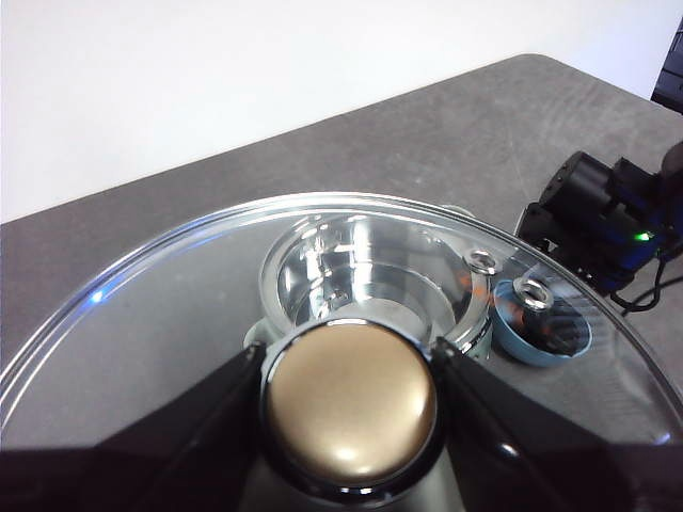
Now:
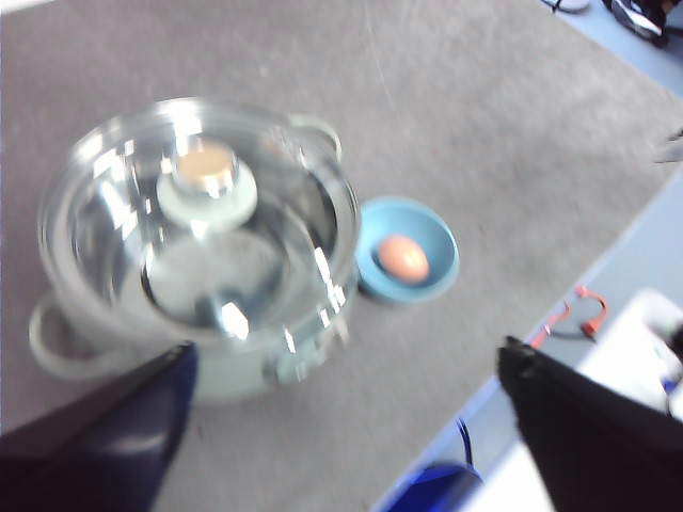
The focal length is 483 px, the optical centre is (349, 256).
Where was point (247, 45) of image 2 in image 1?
[406, 162]
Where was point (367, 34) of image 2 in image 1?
[509, 149]
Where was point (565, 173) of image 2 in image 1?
out of view
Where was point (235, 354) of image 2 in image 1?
hidden
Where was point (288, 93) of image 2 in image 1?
[438, 195]
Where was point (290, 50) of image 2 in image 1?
[442, 164]
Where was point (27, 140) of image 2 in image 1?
hidden
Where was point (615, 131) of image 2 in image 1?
out of view
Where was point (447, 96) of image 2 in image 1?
hidden
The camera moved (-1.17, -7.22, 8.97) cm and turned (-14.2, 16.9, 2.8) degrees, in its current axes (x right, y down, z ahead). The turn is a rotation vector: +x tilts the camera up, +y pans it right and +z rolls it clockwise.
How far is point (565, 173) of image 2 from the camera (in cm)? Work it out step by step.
Same point in image 1: out of view, so can't triangulate
Depth by eye: about 66.7 cm
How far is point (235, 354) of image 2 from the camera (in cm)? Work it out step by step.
Same point in image 1: hidden, so can't triangulate
Depth by eye: about 33.4 cm
